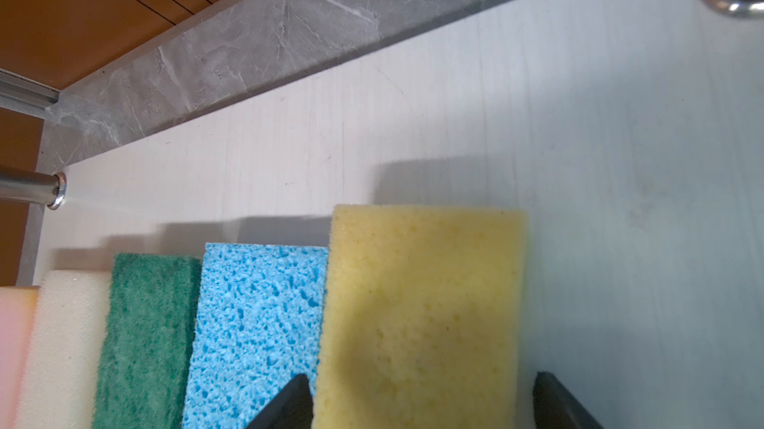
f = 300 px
lateral delta fingertips to the green-backed sponge at [154, 284]
In inches, please.
left by 5.4
What lateral offset separates the top blue sponge at [256, 342] from the gripper's fingertips (inches)?
left by 2.7
how much further forward from the gripper tips to the green-backed sponge at [154, 284]
In inches, please.
2.5
